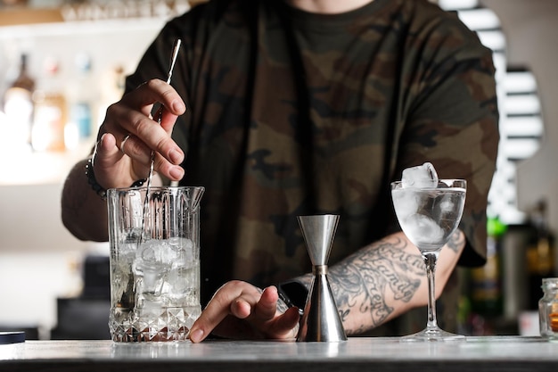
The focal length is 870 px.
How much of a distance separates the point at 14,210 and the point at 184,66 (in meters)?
2.07

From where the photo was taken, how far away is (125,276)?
106cm

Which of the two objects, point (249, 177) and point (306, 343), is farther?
point (249, 177)

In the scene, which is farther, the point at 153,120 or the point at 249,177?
the point at 249,177

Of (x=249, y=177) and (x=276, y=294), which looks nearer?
(x=276, y=294)

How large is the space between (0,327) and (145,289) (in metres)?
2.59

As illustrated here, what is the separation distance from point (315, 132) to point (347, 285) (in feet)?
1.54

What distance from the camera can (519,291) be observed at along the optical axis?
4891 mm

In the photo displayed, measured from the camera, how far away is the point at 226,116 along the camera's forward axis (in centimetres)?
186

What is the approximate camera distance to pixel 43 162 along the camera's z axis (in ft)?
11.5

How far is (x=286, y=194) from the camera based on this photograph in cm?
179

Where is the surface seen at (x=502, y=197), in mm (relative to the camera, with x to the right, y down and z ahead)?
(1629, 85, 6352)

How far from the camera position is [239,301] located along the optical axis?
1077mm

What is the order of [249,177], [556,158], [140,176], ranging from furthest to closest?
[556,158] > [249,177] > [140,176]

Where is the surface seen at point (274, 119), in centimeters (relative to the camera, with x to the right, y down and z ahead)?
(-1, -14, 184)

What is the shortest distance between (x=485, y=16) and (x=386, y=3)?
4643 millimetres

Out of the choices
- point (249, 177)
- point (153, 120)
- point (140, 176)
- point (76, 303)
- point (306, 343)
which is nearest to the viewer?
point (306, 343)

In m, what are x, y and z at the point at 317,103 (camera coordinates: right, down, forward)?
(0.08, -0.17, 1.83)

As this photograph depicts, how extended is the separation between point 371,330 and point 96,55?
218 centimetres

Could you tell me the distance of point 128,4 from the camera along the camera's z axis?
339 centimetres

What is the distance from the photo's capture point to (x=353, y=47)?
188 centimetres

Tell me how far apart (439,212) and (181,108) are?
36cm

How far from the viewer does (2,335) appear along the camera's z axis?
1115mm
